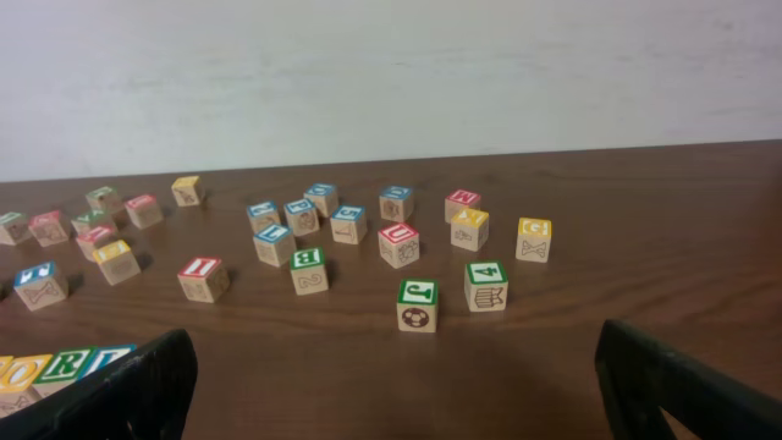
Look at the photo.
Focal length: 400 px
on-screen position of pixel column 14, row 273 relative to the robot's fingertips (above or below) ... above
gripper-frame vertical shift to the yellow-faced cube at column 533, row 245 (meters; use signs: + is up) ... -0.11
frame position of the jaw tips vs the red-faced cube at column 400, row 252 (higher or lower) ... lower
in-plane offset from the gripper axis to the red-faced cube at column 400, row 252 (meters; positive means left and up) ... [-0.01, -0.12]
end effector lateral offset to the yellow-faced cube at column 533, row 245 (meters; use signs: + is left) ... -0.14
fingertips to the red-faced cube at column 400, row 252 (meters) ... 0.29
